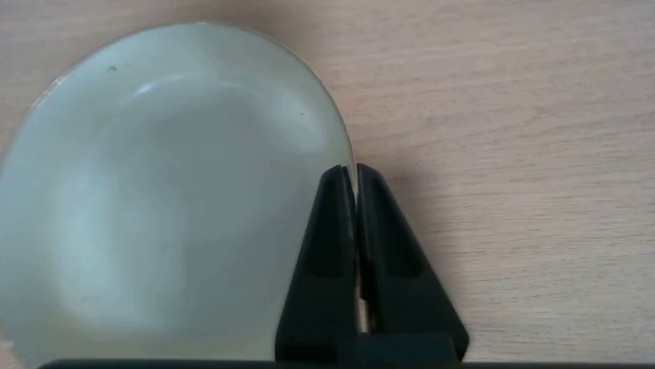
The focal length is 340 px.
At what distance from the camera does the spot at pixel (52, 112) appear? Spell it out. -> Fifteen centimetres.
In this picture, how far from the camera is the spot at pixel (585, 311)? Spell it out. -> Fourteen centimetres.
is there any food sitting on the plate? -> no, the plate is empty.
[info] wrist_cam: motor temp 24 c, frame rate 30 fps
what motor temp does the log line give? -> 24 c
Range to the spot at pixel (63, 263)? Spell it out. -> Fifteen centimetres.
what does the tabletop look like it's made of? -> wood or wood laminate
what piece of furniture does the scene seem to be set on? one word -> table
